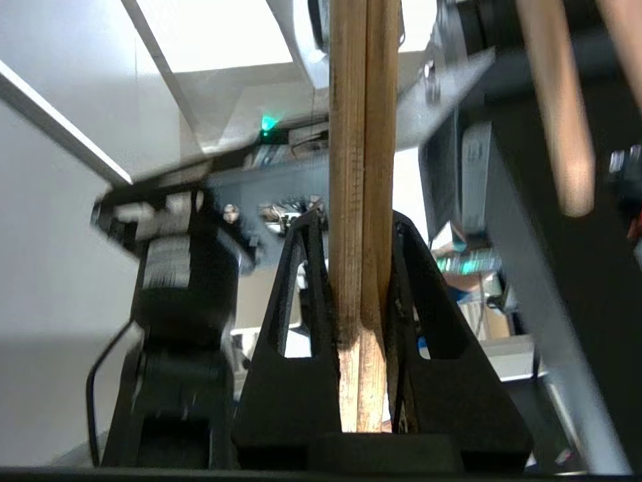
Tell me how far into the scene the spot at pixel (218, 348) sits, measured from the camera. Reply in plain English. 351 mm, roughly.
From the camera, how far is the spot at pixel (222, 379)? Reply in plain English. Its depth is about 333 mm.
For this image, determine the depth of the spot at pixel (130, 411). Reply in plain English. It's roughly 306 mm from the lens.
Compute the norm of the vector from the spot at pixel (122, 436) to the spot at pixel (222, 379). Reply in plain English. I'd say 78 mm.
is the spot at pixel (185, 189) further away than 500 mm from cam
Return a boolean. false
